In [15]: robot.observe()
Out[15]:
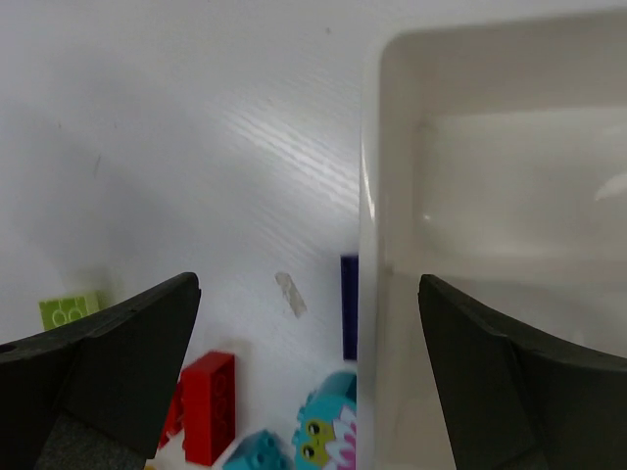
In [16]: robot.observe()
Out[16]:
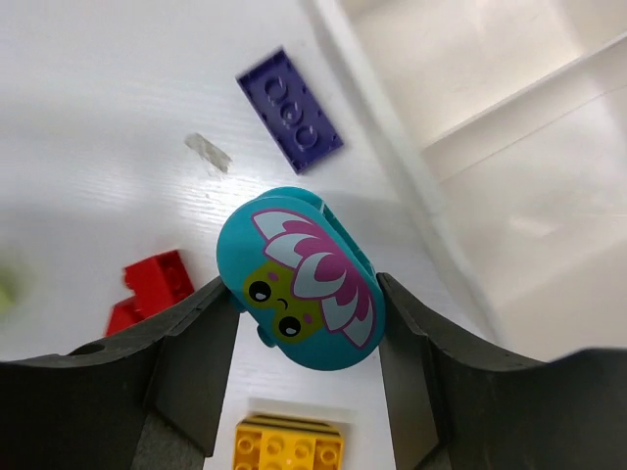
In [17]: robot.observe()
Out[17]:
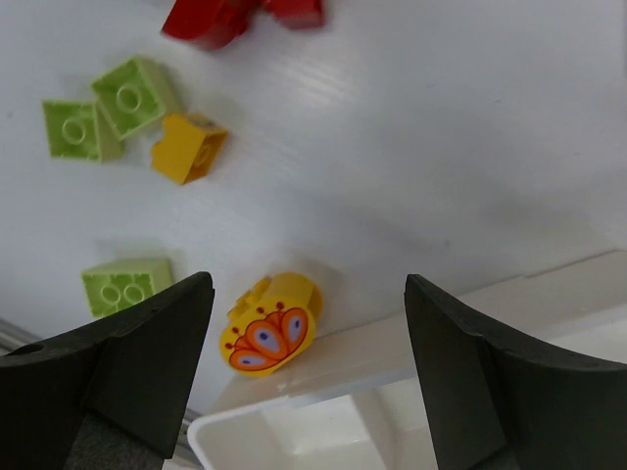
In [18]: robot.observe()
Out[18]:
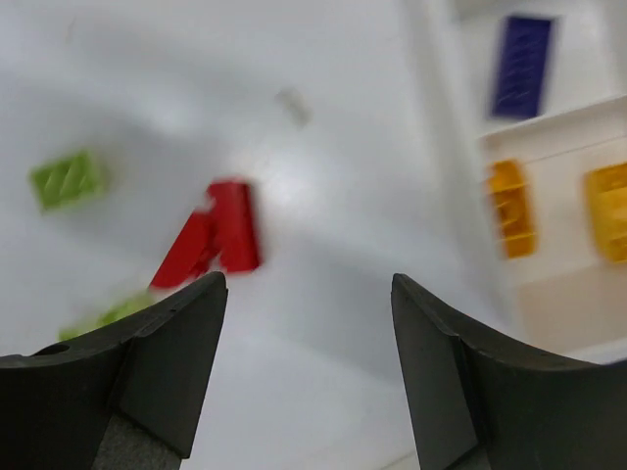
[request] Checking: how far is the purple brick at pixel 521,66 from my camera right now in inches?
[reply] It's roughly 9.6 in from the lens.
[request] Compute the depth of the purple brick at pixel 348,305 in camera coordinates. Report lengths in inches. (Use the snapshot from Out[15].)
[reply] Close to 8.9 in.
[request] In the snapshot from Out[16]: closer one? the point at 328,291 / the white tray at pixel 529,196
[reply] The point at 328,291, I think.
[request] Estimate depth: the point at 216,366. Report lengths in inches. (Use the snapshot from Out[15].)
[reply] Roughly 9.5 in.
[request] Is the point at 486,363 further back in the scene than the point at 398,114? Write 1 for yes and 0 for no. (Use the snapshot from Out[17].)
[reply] 0
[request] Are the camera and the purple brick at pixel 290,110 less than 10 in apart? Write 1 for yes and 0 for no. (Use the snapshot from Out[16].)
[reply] 1
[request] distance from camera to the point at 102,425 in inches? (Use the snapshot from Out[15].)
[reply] I'd say 3.4 in.
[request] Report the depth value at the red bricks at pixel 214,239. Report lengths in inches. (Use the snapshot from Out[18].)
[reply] Approximately 10.1 in.
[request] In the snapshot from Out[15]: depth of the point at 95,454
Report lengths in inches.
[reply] About 3.3 in from the camera.
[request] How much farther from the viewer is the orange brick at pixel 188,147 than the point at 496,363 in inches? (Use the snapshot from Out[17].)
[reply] 4.7 in behind.
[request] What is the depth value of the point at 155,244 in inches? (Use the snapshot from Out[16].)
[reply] 9.2 in, roughly.
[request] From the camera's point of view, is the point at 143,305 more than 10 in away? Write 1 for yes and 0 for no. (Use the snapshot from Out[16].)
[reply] 0
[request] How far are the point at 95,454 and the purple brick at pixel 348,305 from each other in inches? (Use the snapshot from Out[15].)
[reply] My estimate is 6.1 in.
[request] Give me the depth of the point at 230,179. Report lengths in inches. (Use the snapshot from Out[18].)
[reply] 11.0 in or so.
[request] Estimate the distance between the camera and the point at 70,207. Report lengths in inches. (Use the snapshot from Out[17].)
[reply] About 9.6 in from the camera.
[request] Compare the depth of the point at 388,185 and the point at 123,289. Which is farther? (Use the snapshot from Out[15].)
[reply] The point at 123,289 is the farther one.
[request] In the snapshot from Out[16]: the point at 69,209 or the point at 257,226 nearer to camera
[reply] It's the point at 257,226.
